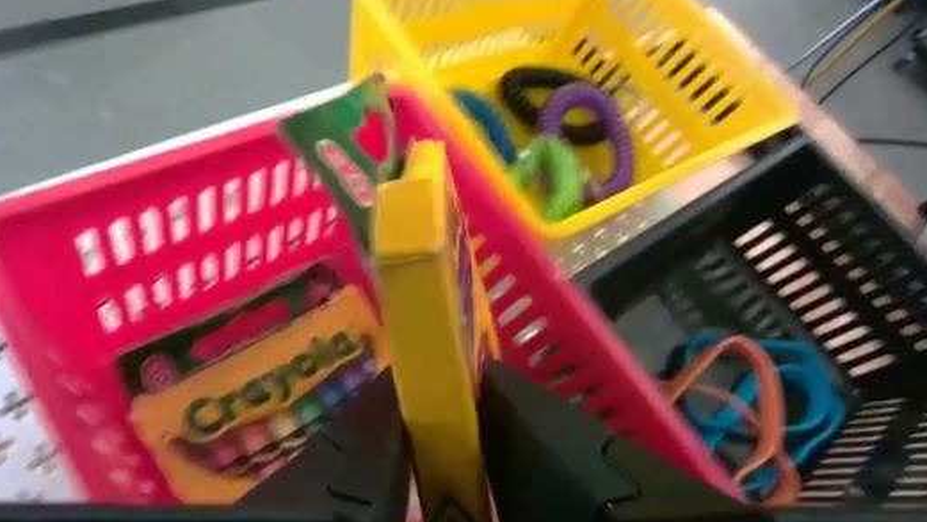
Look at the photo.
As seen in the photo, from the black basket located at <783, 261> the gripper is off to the left.
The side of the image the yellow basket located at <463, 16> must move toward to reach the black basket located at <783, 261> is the right.
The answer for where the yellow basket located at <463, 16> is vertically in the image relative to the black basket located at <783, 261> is up.
